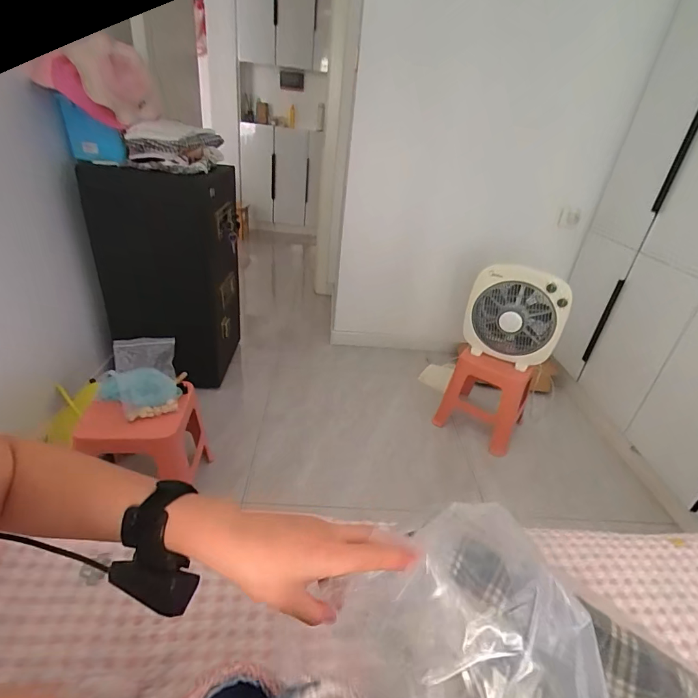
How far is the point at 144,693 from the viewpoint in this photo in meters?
0.506

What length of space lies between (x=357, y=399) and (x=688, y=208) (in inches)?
61.12

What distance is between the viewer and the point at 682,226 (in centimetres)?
158.9

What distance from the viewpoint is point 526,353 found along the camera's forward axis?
153.2cm

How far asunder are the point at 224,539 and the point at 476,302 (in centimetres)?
143.0

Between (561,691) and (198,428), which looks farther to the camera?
(198,428)

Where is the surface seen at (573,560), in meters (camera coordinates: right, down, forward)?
(0.405, 0.382, 0.715)

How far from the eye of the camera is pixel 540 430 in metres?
2.006

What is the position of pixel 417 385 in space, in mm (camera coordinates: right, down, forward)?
(311, 167, 1800)

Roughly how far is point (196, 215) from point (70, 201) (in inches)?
16.02

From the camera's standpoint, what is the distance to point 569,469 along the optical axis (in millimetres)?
1839

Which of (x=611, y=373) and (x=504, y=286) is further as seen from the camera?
(x=611, y=373)

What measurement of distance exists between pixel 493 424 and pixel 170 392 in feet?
4.152

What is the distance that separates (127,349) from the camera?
1076 millimetres

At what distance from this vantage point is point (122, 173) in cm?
129.2

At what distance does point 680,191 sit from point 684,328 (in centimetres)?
55.3

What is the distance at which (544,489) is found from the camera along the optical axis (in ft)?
6.117

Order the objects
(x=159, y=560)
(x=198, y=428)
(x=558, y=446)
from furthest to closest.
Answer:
(x=558, y=446) → (x=198, y=428) → (x=159, y=560)

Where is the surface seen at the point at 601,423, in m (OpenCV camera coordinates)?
(1.155, 0.341, 1.813)

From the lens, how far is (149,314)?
1673 mm

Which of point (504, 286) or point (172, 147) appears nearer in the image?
point (172, 147)

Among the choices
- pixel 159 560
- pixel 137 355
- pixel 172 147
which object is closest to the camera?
pixel 159 560

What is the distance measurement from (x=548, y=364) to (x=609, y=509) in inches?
28.34
